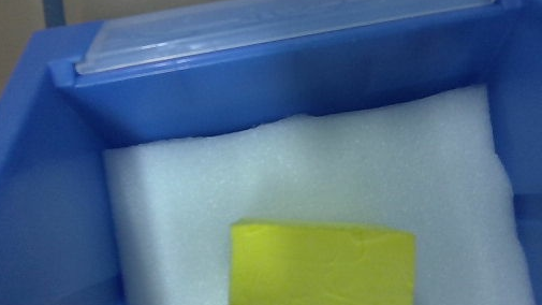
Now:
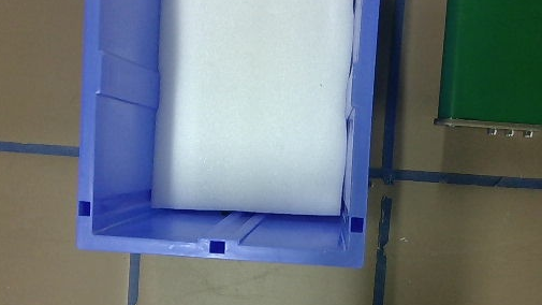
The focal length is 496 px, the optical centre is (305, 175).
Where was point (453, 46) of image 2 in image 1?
out of view
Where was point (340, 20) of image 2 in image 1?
[504, 272]
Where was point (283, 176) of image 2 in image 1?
out of view
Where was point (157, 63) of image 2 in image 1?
out of view
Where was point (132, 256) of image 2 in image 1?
out of view
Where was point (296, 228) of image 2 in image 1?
out of view
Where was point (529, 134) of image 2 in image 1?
out of view
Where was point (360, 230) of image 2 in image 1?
out of view
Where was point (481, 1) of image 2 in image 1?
out of view
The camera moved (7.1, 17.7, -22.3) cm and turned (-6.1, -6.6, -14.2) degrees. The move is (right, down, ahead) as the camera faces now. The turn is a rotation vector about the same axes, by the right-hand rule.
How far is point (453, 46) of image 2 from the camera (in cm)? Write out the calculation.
In image 1: out of view, so can't triangulate
Estimated depth: about 39.7 cm
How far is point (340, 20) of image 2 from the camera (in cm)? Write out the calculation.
In image 1: (504, 272)
Lens distortion: small
Corrected for the turn = (504, 272) rotated by (6.1, 6.6, 14.2) degrees = (543, 276)
Disparity in y = 276 - 20 = 256 px
Pixels from centre = 276 - 175 = 101 px
Depth = (focal length * move down - pixels from centre * move ahead) / disparity = (496 * 17.7 - 101 * (-22.3)) / 256 = (8779.2 - (-2252.3)) / 256 = 11031.5 / 256 = 43.1 cm
